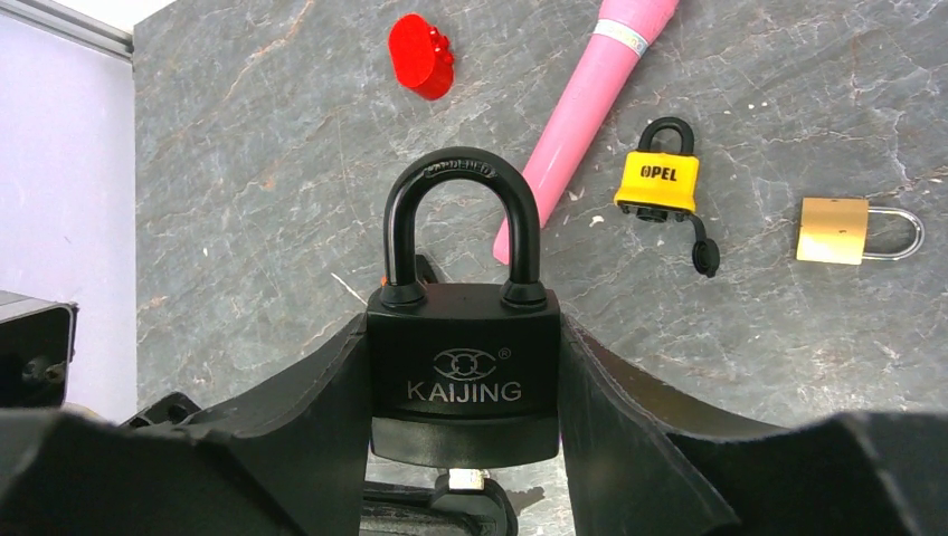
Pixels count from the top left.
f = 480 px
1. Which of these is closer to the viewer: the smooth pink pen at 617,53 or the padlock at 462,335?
The padlock.
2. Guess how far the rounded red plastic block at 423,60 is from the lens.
It's roughly 0.384 m from the lens.
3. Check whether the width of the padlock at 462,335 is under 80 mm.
yes
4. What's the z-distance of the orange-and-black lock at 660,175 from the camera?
Close to 0.301 m.
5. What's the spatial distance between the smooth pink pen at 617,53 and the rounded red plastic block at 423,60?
Close to 0.155 m.
